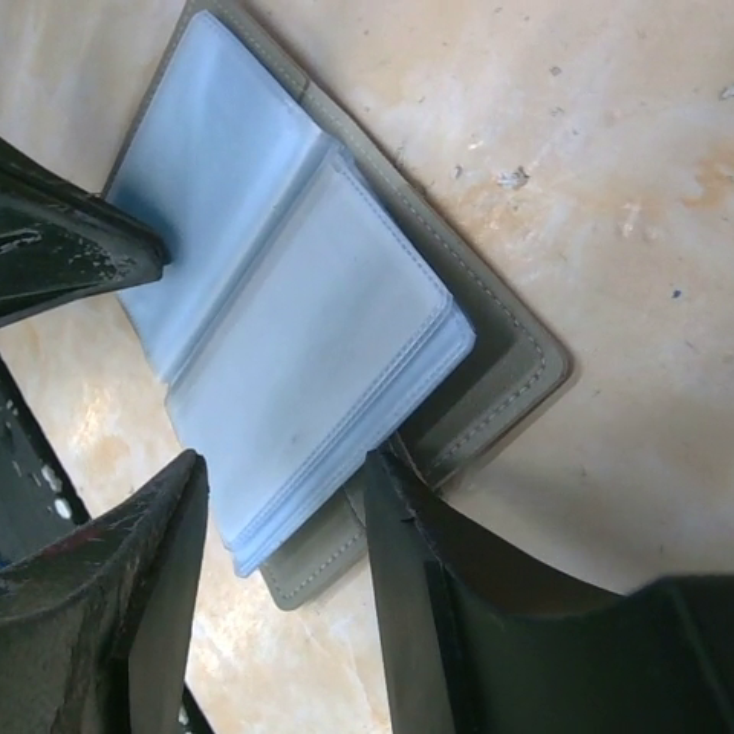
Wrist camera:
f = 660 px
What forward advance puts the fingertips level with the card holder located at (514, 360)? Use cm. 1.3 centimeters
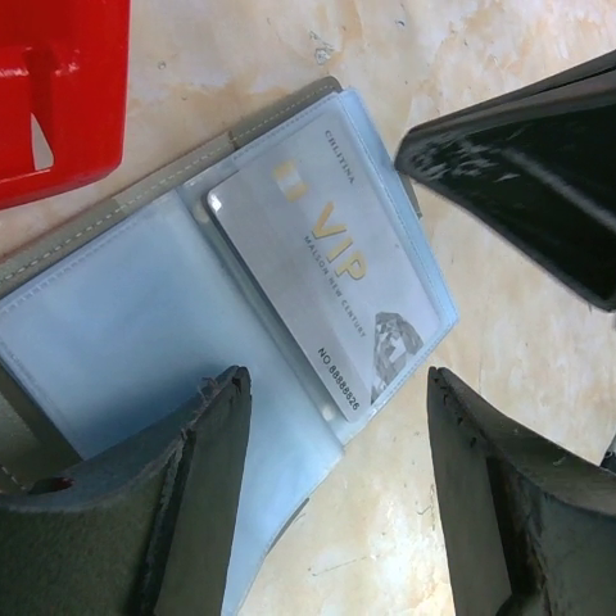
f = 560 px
What forward advance puts the fingertips level with the silver VIP card located at (329, 276)? Use cm. 3.8 centimeters
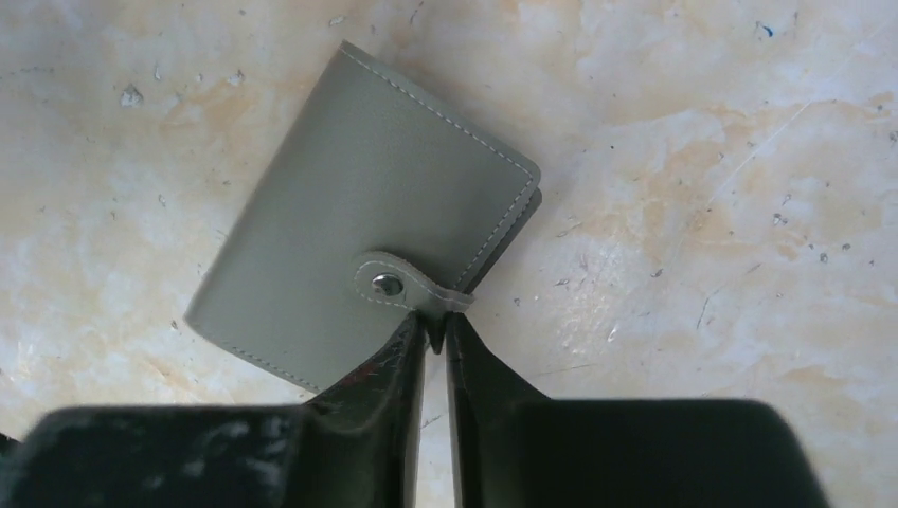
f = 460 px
What forward advance puts the fingertips level with the card holder located at (351, 212)? Use cm. 3.7 centimeters
